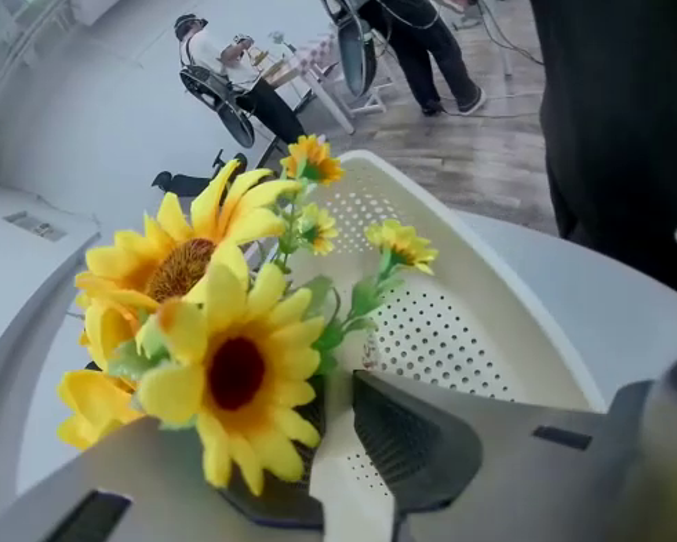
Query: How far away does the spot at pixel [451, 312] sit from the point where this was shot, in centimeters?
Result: 20.2 centimeters
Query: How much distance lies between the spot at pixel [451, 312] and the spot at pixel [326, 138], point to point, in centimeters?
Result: 212.3 centimeters
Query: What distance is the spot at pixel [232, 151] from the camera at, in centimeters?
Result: 213.1 centimeters
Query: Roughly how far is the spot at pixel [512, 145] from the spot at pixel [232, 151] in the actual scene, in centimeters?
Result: 266.6 centimeters
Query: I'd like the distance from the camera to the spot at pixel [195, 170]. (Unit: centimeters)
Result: 192.4 centimeters
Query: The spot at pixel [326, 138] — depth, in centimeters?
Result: 183.3 centimeters
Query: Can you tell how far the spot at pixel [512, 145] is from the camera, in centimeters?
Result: 83.9 centimeters
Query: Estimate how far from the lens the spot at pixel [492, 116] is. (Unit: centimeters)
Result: 93.8 centimeters
